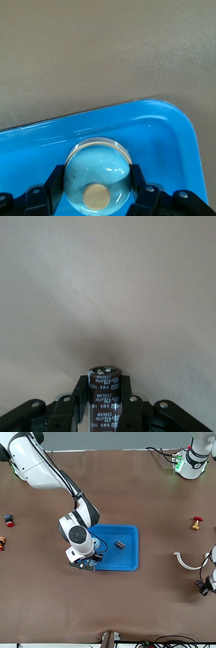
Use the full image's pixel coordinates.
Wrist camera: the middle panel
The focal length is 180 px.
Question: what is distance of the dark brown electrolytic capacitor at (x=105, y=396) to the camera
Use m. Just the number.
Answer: 0.141

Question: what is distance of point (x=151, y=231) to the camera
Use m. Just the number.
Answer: 0.166

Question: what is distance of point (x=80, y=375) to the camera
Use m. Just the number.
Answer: 0.175

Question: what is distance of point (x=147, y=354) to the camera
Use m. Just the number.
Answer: 0.171

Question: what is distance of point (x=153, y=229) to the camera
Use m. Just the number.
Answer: 0.166

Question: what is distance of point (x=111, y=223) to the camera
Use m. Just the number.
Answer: 0.167

